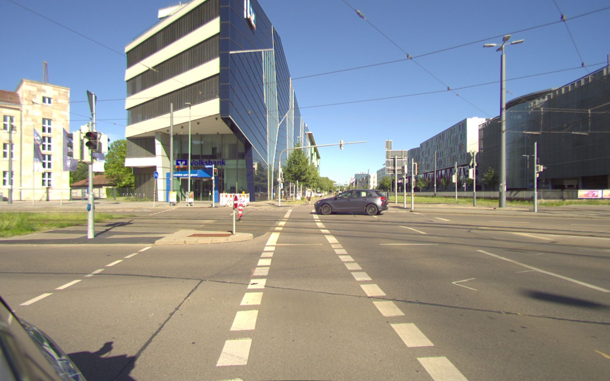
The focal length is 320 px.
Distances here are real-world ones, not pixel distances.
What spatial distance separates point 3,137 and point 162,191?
22564 millimetres

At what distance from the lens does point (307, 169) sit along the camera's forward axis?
126 feet

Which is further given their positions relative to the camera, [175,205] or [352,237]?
[175,205]

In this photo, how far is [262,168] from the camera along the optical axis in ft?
195

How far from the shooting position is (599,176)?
6589cm

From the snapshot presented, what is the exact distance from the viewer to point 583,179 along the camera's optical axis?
2496 inches

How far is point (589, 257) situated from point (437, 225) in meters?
6.68

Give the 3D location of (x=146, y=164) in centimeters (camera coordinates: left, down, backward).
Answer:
(1995, -312, -4105)

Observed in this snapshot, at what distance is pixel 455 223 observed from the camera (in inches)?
543

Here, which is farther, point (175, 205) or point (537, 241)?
point (175, 205)

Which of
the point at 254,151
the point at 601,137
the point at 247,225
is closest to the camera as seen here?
the point at 247,225

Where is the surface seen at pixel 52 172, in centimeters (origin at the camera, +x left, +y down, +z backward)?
(3381, -229, -4325)

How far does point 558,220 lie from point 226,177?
112ft

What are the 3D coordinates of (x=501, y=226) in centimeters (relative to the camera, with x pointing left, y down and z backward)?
(-791, 142, -1246)

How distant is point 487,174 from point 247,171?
2559 inches

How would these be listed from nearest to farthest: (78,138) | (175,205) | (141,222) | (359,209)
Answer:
1. (78,138)
2. (141,222)
3. (359,209)
4. (175,205)

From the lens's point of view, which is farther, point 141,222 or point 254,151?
point 254,151

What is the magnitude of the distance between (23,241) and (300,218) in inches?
433

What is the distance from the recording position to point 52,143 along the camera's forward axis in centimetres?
4330

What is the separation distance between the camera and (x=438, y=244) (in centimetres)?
809

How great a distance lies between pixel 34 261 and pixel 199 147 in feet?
114

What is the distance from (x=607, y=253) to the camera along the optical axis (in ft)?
22.1

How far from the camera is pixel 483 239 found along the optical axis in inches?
351
